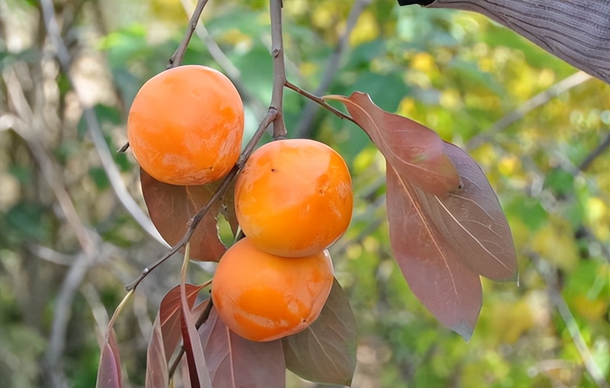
The scene depth at the persimmon at (269, 291) is 45.8 cm.
From the viewpoint of this photo, the thin twig at (211, 201) is 44.7 cm away.
The distance between the lens and the reddish brown leaf at (430, 260) is 49.8 cm.
